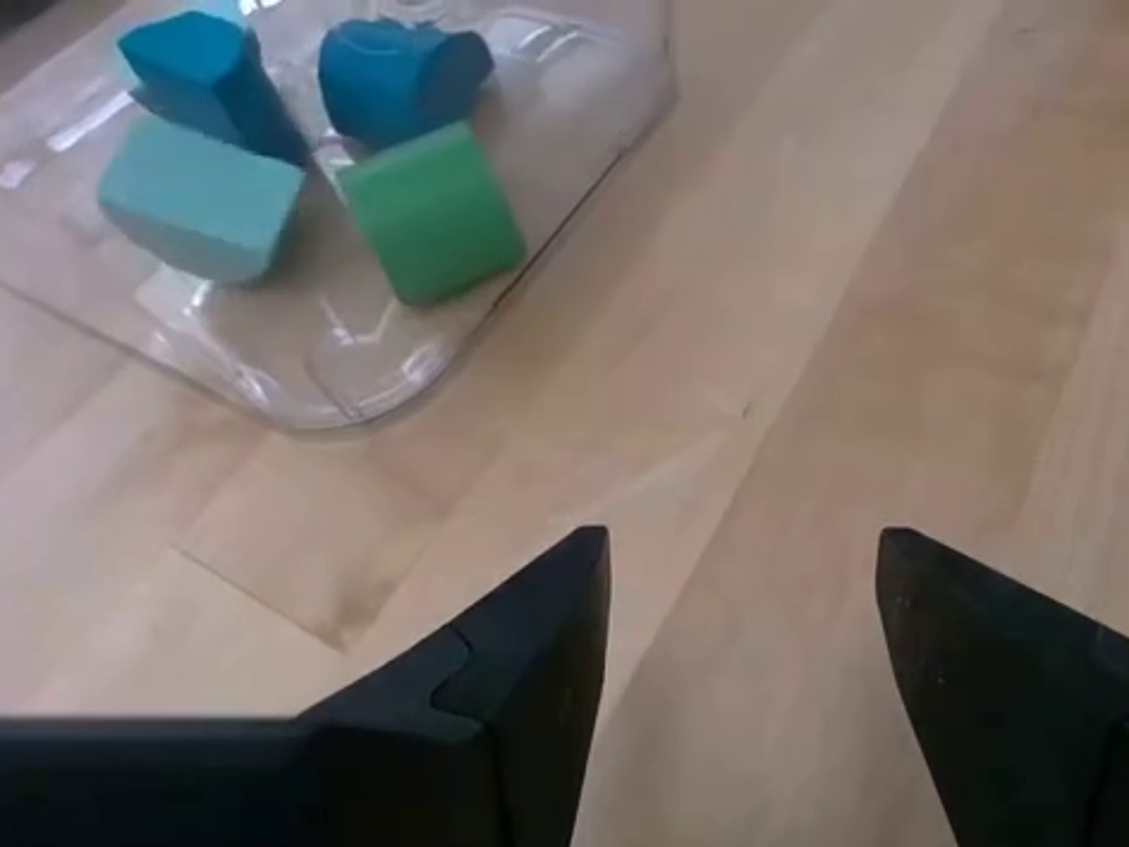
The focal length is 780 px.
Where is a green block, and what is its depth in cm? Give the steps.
Pixel: (426, 199)
Edges: (400, 146), (467, 286)
Apparent span = sqrt((467 - 400)^2 + (286 - 146)^2) = 155 px
True span ≈ 3.2 cm
Distance from the camera = focal length * true span / apparent span = 780 * 3.2 / 155 = 16.1 cm
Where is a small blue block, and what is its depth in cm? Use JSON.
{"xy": [192, 56], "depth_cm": 18.4}
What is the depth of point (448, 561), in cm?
14.2
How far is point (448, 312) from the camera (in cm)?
17.3
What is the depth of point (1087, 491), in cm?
13.6
